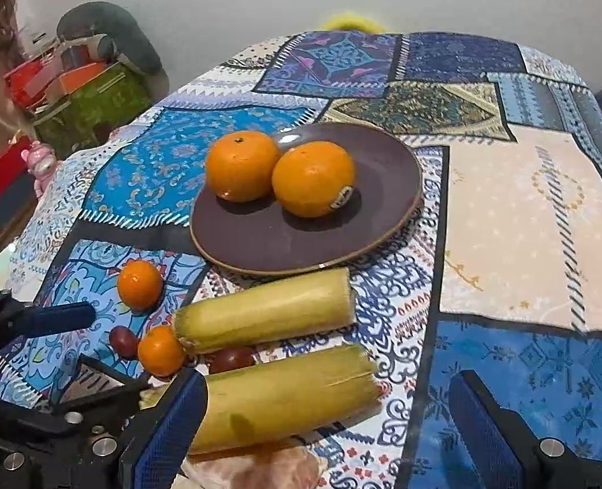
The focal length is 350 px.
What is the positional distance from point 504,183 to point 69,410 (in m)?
0.344

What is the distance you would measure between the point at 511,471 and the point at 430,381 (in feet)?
0.419

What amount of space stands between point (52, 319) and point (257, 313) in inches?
5.25

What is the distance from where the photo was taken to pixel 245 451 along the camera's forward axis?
0.150m

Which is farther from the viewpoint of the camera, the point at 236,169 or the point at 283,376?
the point at 236,169

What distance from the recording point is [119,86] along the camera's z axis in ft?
4.464

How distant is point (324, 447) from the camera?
0.526ft

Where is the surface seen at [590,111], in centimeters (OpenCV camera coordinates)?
(40.7, -21.0, 35.4)

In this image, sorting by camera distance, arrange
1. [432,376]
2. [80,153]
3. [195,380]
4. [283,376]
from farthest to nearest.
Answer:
[80,153] > [432,376] > [283,376] > [195,380]

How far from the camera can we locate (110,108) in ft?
4.361

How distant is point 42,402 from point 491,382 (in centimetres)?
32.1

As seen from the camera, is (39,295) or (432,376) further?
(39,295)

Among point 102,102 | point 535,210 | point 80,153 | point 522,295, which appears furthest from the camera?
point 102,102

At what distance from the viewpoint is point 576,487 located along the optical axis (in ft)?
0.137

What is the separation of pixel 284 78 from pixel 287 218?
341 mm

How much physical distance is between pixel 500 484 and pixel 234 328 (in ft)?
0.538

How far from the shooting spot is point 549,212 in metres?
0.238

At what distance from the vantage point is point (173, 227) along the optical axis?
307 mm

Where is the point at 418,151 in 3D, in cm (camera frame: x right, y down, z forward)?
(11.4, -9.4, 32.8)

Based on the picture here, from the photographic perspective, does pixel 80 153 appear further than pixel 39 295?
Yes

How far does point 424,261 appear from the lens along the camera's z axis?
23.6cm

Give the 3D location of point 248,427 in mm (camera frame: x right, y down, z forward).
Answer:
(-25, 82, 143)

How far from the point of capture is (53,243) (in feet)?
1.180
